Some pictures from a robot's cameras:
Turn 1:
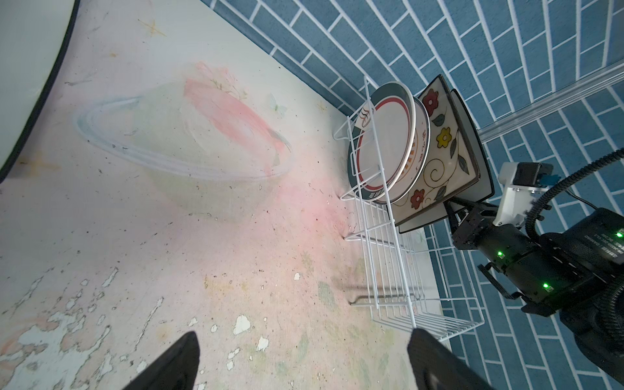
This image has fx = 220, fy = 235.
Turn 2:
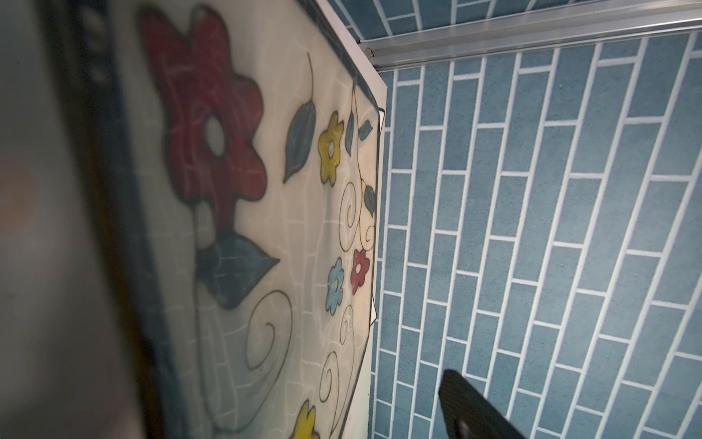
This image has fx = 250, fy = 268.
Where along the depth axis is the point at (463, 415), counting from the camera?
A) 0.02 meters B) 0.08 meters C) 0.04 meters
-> B
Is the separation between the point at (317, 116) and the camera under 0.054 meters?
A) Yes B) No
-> B
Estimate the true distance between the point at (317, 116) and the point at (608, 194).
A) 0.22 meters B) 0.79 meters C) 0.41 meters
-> C
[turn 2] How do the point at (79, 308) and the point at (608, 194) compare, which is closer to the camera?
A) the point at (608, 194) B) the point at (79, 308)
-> B
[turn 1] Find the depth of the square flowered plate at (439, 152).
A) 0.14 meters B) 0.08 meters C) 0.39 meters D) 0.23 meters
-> C
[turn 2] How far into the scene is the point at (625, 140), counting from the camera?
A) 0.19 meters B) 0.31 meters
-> B
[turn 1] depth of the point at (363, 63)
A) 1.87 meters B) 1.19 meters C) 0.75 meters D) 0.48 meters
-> D
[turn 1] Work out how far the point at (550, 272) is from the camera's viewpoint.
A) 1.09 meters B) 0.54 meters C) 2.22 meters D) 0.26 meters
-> D
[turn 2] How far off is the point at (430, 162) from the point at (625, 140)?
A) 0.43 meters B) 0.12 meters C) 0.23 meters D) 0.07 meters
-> C
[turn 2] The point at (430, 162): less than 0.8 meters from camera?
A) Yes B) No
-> A
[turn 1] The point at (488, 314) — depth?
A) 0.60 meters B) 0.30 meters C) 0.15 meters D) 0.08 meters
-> A
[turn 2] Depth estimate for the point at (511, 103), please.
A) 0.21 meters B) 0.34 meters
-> B
